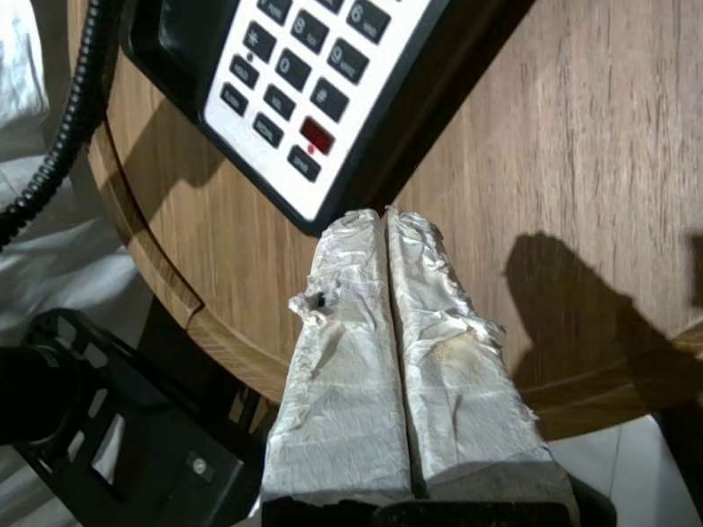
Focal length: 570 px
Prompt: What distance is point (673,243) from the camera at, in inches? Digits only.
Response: 7.3

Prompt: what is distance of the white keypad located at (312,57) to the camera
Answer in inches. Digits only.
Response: 8.1

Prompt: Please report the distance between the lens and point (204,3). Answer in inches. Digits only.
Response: 9.5

